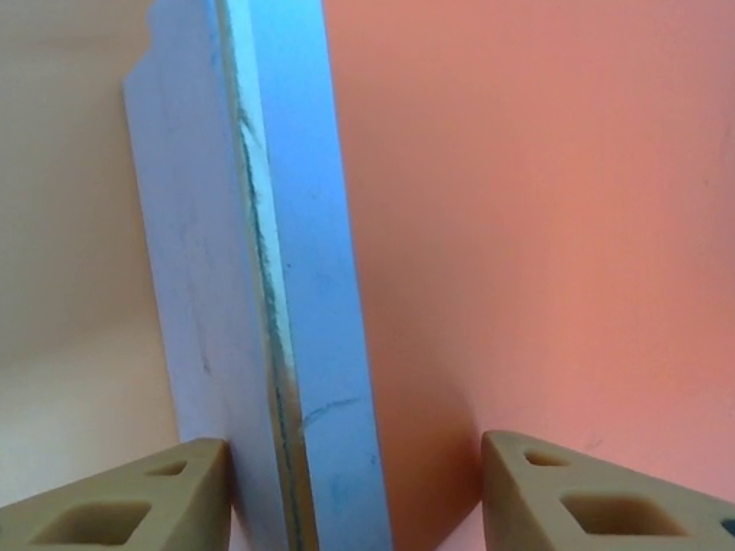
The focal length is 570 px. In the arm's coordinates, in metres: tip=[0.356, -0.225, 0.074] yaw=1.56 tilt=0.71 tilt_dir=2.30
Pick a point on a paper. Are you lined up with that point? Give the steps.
Paper: at (555, 201)
Spot straight below the gripper: (351, 459)
Offset right in the picture ≈ 0.033 m
Offset up in the picture ≈ 0.043 m
Picture right, in the arm's axes = (cos(yaw), sin(yaw)) = (cos(1.56), sin(1.56)) = (0.011, 1.000)
Picture up, in the arm's axes = (-sin(yaw), cos(yaw)) = (-1.000, 0.011)
Move = offset right · picture right + offset up · picture up = 0.033 · (0.011, 1.000) + 0.043 · (-1.000, 0.011) = (-0.043, 0.033) m
New position = tip + move = (0.356, -0.225) + (-0.043, 0.033) = (0.313, -0.192) m
Length of the move = √((-0.043)² + 0.033²) = 0.054 m
Lined up (within 0.02 m)? 0.054 ≥ 0.02, so no
